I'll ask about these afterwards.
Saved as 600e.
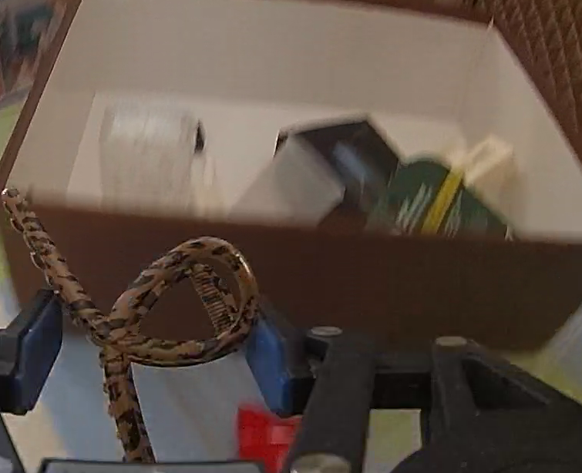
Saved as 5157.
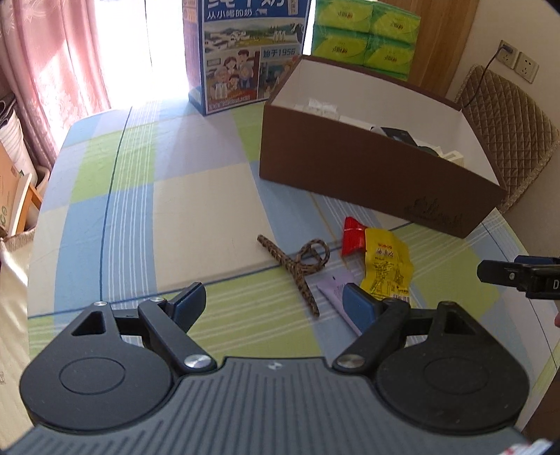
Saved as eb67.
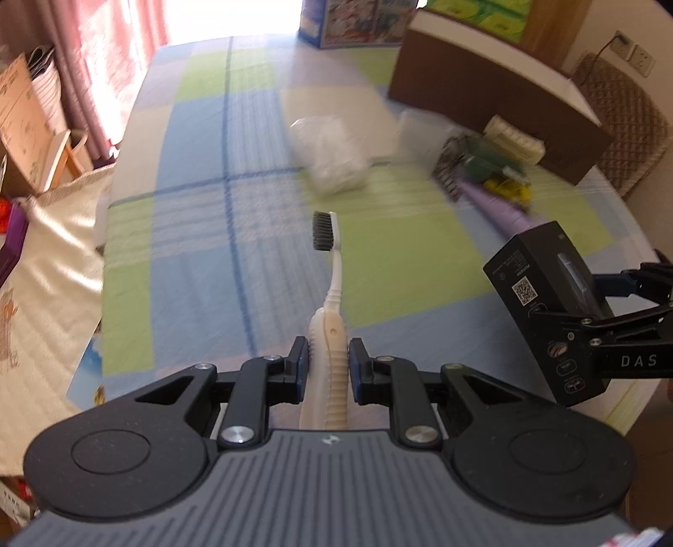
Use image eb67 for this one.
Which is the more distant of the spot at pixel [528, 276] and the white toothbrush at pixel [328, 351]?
the spot at pixel [528, 276]
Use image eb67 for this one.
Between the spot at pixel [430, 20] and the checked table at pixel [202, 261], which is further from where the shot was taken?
the spot at pixel [430, 20]
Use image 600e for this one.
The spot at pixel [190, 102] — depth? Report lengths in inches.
19.2 inches
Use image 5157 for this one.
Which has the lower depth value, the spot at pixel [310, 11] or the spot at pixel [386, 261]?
the spot at pixel [386, 261]
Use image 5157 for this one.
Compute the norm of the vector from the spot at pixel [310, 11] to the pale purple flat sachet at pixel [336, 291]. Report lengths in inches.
21.1 inches
